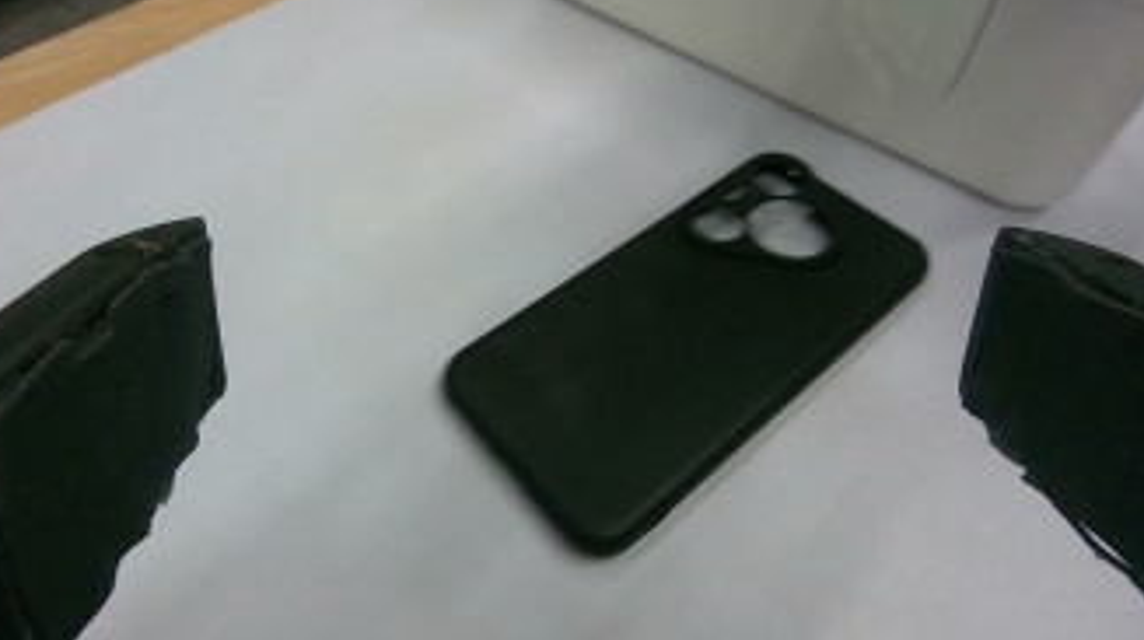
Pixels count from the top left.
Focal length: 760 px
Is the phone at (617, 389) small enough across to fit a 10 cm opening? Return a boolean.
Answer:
True
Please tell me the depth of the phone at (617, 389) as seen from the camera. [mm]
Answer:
229
